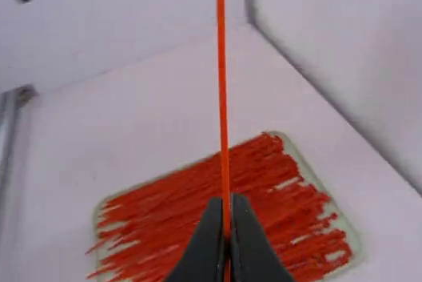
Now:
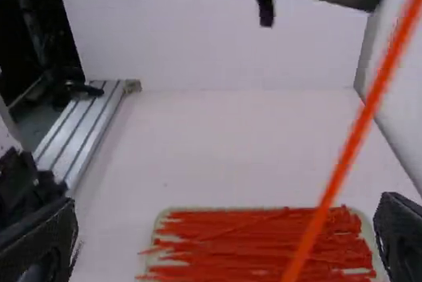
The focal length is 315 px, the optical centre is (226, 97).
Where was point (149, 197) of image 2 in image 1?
[80, 197]
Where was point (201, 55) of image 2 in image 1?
[87, 37]
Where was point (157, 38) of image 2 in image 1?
[29, 33]
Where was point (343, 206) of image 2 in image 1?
[263, 133]
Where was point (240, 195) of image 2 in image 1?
[170, 159]
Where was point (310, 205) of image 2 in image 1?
[234, 143]
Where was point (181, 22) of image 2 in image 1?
[49, 9]
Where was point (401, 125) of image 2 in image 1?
[295, 43]
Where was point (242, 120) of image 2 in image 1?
[152, 88]
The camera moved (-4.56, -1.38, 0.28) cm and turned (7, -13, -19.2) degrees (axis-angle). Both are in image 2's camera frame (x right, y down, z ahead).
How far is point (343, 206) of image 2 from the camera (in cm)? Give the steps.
Same point in image 1: (263, 133)
Lens distortion: small
Without the rotation = (263, 133) rotated by (-7, 13, 19.2) degrees = (317, 199)
Shift in x = 317 - 343 = -26 px
Pixels from centre = 317 - 226 = 91 px
Depth = (focal length × move right - pixels from centre × move ahead) / shift = (315 × (-4.56) - 91 × 0.28) / (-26) = (-1436.4 - 25.48) / (-26) = -1461.88 / (-26) = 56.2 cm
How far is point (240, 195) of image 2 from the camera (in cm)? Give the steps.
Same point in image 1: (170, 159)
Lens distortion: small
Without the rotation = (170, 159) rotated by (-7, 13, 19.2) degrees = (216, 187)
Shift in x = 216 - 240 = -24 px
Pixels from centre = 216 - 226 = -10 px
Depth = (focal length × move right - pixels from centre × move ahead) / shift = (315 × (-4.56) - (-10) × 0.28) / (-24) = (-1436.4 - (-2.8)) / (-24) = -1433.6 / (-24) = 59.7 cm
